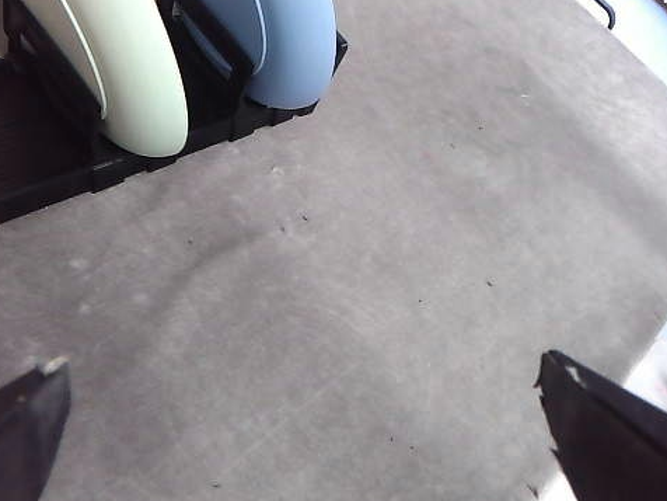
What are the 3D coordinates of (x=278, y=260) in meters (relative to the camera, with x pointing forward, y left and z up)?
(0.458, 0.040, -0.007)

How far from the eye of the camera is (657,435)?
92 mm

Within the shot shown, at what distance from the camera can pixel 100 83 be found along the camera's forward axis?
33.1cm

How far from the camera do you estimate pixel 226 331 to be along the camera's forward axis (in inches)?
16.19

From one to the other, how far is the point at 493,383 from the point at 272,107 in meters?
0.273

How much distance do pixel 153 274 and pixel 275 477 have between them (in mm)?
148

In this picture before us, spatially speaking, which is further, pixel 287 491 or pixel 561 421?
pixel 287 491

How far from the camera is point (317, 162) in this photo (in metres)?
0.531

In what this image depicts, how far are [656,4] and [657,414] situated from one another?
12.647 feet

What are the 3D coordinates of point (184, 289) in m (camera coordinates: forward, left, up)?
(0.416, 0.098, -0.026)

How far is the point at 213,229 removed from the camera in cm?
45.0

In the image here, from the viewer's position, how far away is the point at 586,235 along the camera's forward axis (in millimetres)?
628

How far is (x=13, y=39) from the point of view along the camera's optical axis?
0.417 meters

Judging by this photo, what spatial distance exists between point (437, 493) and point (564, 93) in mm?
523

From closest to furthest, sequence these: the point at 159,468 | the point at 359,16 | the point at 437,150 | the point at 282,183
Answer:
the point at 159,468, the point at 282,183, the point at 437,150, the point at 359,16

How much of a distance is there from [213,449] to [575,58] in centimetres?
68.1

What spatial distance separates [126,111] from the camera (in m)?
0.342

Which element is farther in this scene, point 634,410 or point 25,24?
point 25,24

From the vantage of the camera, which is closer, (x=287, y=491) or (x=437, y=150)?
(x=287, y=491)

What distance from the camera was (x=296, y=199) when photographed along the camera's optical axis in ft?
1.635

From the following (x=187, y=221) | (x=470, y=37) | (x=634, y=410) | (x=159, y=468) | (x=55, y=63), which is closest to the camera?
(x=634, y=410)

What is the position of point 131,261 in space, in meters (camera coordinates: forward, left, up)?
(0.412, 0.132, -0.007)

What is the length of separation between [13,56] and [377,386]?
1.108ft
